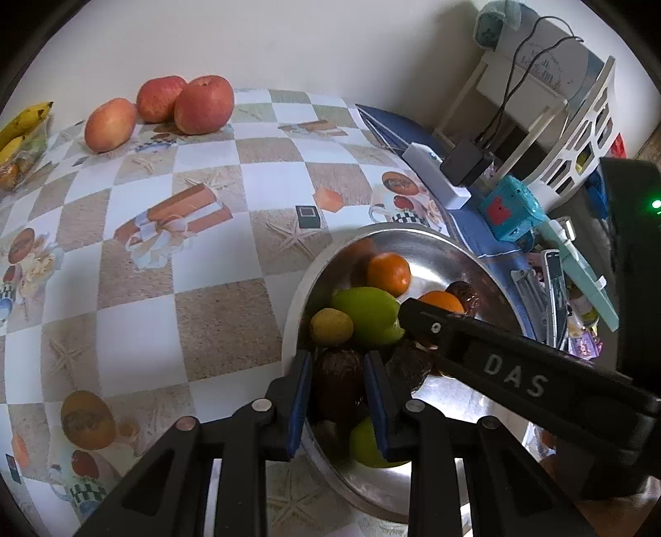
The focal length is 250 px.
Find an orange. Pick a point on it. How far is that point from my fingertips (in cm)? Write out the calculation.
Where the fingertips would meet: at (334, 357), depth ≈ 13.1 cm
Orange: at (388, 271), depth ≈ 18.2 cm
Ahead = object depth − fingertip depth = 18.2 − 13.1 = 5.1 cm
Right of the fingertips ≈ 3.9 cm
Down from the fingertips ≈ -4.9 cm
Distance = √(ahead² + right² + down²) = √(5.1² + 3.9² + (-4.9)²) = 8.1 cm
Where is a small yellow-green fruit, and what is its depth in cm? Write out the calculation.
Position in the image: (331, 327)
Edges: (310, 327), (353, 327)
Size in pixels = 353 − 310 = 43 px
Actual size ≈ 2.5 cm
Depth = focal length × actual size ÷ size in pixels = 250 × 2.5 ÷ 43 = 14.5 cm
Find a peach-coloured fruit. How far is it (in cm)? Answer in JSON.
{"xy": [205, 105], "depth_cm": 19.5}
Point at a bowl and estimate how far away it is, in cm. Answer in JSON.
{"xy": [377, 491], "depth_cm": 11.7}
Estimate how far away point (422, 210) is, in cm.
27.2
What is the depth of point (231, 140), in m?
0.23
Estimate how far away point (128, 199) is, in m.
0.16
